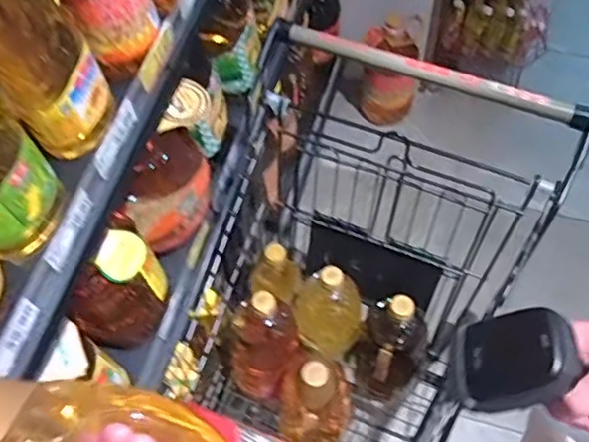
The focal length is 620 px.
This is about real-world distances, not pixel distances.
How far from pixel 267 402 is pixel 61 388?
0.728m

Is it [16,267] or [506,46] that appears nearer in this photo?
[16,267]

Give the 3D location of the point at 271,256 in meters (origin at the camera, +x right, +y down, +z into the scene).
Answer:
(-0.035, 0.055, 0.957)

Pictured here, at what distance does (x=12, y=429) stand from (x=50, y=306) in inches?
12.99

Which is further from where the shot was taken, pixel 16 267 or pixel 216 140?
pixel 216 140

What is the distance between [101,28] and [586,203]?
131.8cm

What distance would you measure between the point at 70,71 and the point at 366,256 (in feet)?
1.725

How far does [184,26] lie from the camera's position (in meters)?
0.817

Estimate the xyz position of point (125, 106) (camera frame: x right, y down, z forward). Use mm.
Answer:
(-202, -137, 736)

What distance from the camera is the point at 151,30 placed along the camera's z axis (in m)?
0.753

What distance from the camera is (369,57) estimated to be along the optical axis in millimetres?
844

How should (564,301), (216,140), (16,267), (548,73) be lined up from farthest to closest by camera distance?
(548,73) → (564,301) → (216,140) → (16,267)

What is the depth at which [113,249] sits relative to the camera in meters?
0.826

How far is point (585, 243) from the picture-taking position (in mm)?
1550

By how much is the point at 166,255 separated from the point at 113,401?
26.25 inches

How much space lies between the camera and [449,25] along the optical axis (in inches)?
63.15

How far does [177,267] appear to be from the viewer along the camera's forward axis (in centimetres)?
104.2

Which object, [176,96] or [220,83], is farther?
[220,83]

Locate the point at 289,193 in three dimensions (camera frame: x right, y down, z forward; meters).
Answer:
(-0.008, -0.044, 0.969)

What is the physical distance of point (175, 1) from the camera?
82.0 cm

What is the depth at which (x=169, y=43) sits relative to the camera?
789 mm

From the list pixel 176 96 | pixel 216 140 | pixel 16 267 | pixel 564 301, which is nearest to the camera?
pixel 16 267

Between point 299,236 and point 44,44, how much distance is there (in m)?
0.511
